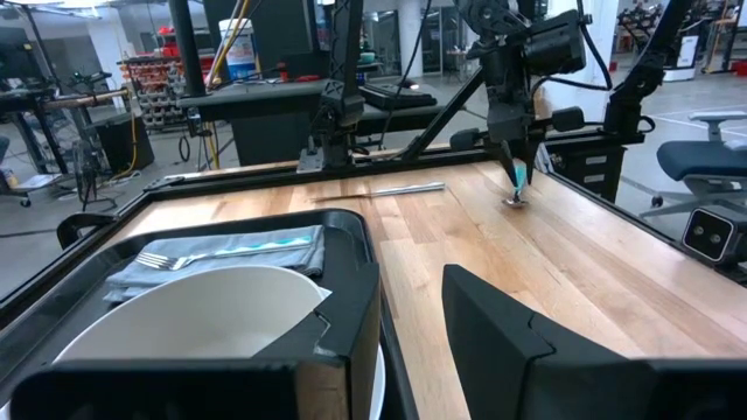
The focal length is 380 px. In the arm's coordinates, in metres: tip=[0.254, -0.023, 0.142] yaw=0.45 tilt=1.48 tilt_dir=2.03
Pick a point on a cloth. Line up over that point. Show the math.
Cloth: pixel (131, 281)
Going straight down, the gripper lands: below the image
Error right in the image ≈ -0.308 m
Error up in the image ≈ 0.263 m
Image right, in the arm's axes = (cos(yaw), sin(yaw)) = (cos(0.45), sin(0.45)) = (0.900, 0.435)
Image up, in the arm's axes = (-sin(yaw), cos(yaw)) = (-0.435, 0.900)
Move = error right × image right + error up × image up = -0.308 × (0.900, 0.435) + 0.263 × (-0.435, 0.900) = (-0.392, 0.103) m
Goal = tip + move = (0.254, -0.023) + (-0.392, 0.103) = (-0.138, 0.080) m
Distance to move = √((-0.392)² + 0.103²) = 0.405 m
Lined up before moving (within 0.02 m)? 0.405 ≥ 0.02, so no
